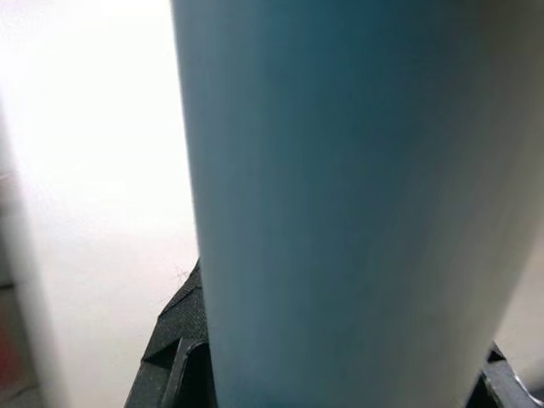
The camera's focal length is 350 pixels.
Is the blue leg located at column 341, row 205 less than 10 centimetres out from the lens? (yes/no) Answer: yes
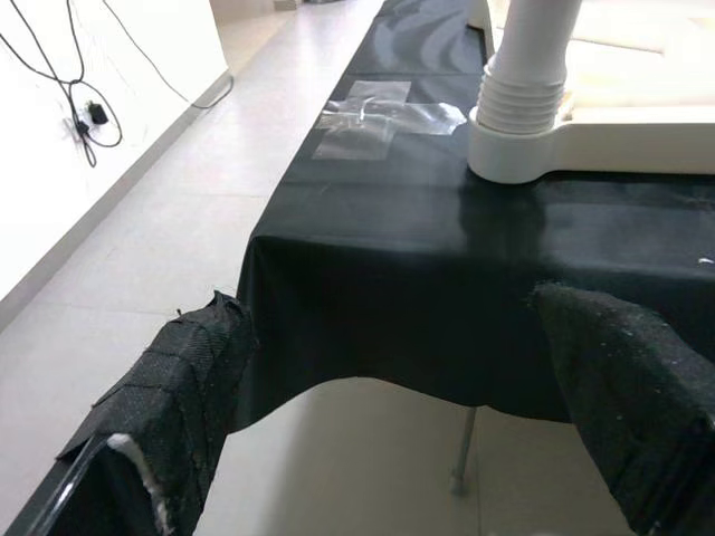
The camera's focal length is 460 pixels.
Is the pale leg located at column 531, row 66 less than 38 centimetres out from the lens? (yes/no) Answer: yes
